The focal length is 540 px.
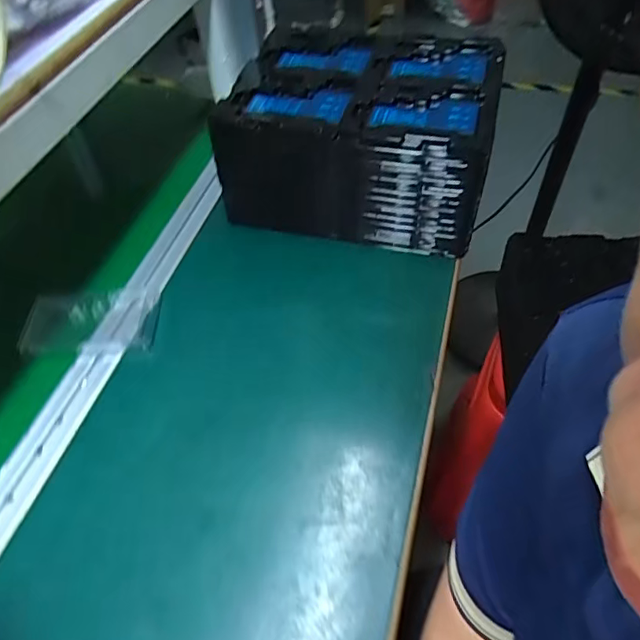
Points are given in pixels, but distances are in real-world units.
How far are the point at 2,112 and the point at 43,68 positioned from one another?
0.05 metres

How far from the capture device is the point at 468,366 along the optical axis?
1216 mm

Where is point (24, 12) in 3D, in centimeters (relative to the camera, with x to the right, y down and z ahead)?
(-23.1, -24.1, 42.1)

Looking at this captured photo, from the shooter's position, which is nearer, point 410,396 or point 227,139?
point 410,396

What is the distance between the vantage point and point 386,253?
59.3cm

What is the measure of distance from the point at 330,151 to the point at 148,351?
0.26m

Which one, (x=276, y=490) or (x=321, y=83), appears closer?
(x=276, y=490)

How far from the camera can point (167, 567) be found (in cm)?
39.4

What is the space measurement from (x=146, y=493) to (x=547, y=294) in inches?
22.00

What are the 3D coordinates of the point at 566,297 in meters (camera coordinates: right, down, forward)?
(0.325, -0.030, 0.709)

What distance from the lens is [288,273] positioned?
58.5cm

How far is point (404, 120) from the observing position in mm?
508

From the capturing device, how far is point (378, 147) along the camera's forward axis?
1.639 ft

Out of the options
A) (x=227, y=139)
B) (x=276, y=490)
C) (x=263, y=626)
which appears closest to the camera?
(x=263, y=626)

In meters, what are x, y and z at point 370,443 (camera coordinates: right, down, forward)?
(0.042, 0.103, 0.449)

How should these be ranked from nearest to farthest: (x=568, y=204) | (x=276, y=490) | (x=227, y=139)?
(x=276, y=490) → (x=227, y=139) → (x=568, y=204)

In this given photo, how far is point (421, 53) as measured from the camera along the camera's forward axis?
575 millimetres

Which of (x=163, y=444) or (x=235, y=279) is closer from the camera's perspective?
(x=163, y=444)

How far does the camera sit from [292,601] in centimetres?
37.7

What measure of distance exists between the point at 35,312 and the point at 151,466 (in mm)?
210

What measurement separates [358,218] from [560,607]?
1.358 feet

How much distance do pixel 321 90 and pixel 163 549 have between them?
44.5cm

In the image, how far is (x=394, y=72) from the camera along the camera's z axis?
553 millimetres
